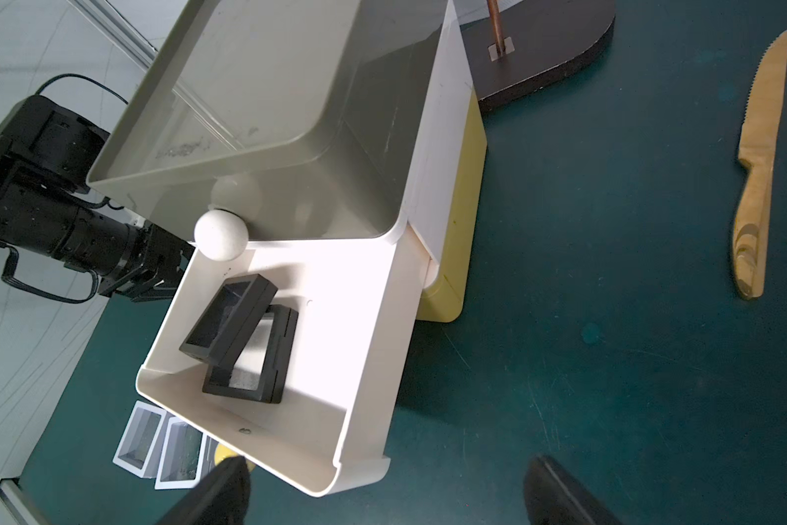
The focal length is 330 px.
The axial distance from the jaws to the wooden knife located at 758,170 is 20 centimeters.
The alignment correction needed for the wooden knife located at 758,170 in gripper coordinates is 27 centimeters to the right and 5 centimeters up.
